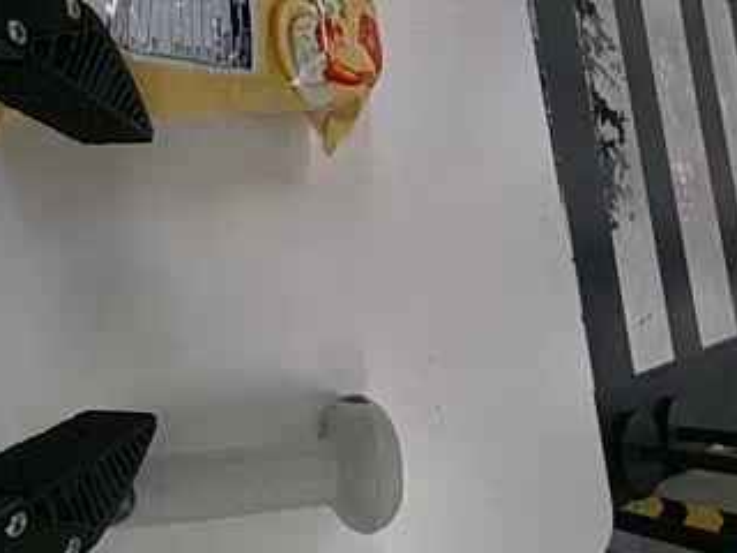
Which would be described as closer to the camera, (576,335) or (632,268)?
(576,335)

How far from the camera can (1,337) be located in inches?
8.38

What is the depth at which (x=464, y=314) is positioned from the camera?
406 mm

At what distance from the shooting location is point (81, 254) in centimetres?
23.8

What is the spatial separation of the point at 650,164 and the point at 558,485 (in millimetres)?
2504

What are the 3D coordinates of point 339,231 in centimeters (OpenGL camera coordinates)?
(-2.0, 3.1, -34.1)

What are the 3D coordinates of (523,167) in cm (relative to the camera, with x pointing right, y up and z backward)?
(14.7, 10.4, -48.6)

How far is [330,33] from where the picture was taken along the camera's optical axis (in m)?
0.247

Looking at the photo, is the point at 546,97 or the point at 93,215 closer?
the point at 93,215

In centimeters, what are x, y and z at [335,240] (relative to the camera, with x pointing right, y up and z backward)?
(-2.3, 2.4, -33.7)

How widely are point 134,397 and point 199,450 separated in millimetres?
44

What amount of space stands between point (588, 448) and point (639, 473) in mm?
1817

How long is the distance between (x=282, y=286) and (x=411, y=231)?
0.395 feet

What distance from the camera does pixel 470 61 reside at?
17.98 inches

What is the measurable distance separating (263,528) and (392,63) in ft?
1.119

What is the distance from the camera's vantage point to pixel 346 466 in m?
0.246

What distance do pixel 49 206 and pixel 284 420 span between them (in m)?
0.172

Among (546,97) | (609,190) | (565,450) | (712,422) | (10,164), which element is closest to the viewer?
(10,164)

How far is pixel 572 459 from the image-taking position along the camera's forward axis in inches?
18.64

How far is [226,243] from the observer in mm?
288

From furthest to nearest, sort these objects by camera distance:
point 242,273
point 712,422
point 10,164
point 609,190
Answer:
point 712,422 → point 609,190 → point 242,273 → point 10,164

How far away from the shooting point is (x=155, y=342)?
10.04 inches

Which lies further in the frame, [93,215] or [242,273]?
[242,273]
